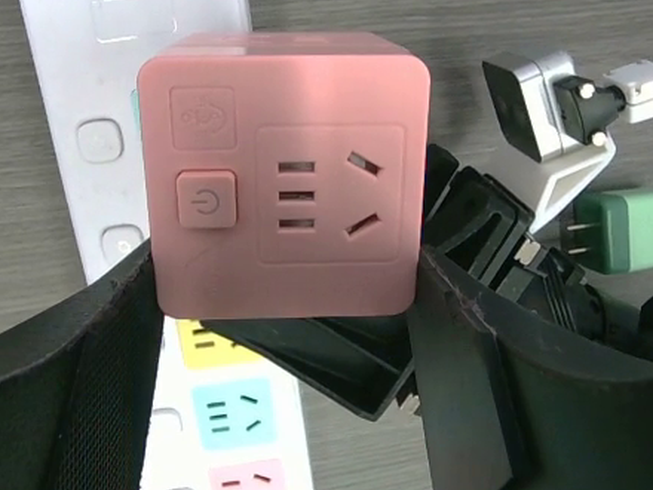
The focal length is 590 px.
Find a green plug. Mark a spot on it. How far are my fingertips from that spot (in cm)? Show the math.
Where the fingertips would meet: pixel (294, 254), depth: about 14.9 cm
Green plug: pixel (624, 230), depth: about 29.7 cm
Ahead = object depth - fingertip depth = 29.7 - 14.9 = 14.8 cm
Right of the fingertips: about 16.6 cm
Down from the fingertips: about 0.6 cm
Straight-line distance = sqrt(ahead^2 + right^2 + down^2) = sqrt(14.8^2 + 16.6^2 + 0.6^2) = 22.2 cm
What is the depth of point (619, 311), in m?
0.250
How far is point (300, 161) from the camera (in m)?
0.120
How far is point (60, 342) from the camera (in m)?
0.084
